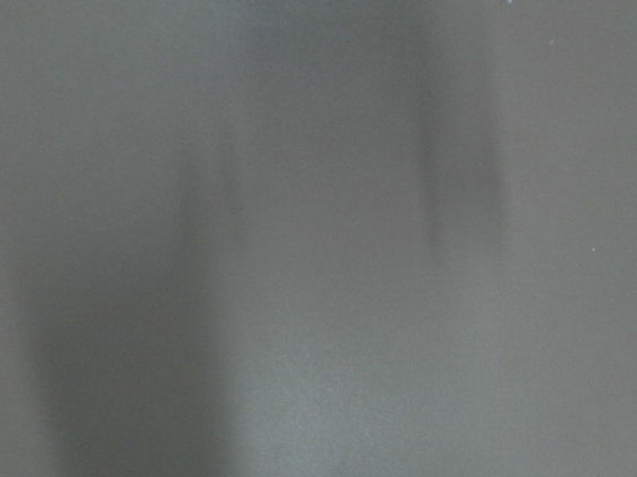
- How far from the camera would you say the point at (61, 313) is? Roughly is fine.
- Roughly 27 cm from the viewpoint.
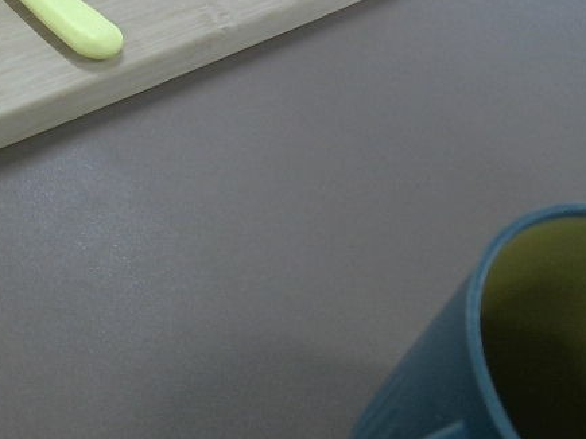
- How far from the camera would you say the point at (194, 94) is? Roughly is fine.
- Roughly 28 cm from the viewpoint.
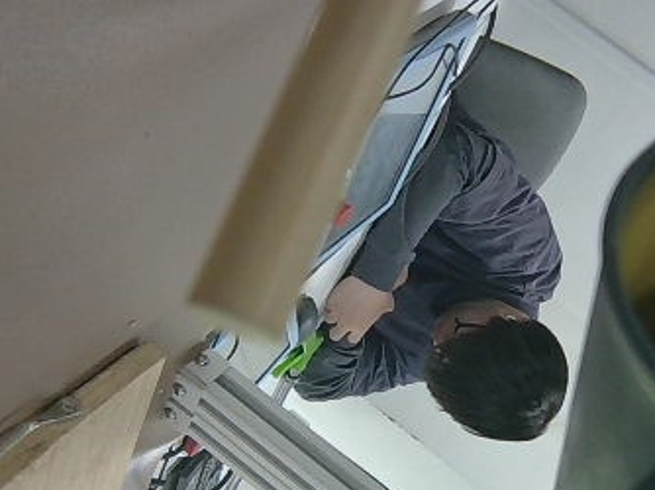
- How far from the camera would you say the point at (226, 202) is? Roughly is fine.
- Roughly 51 cm from the viewpoint.
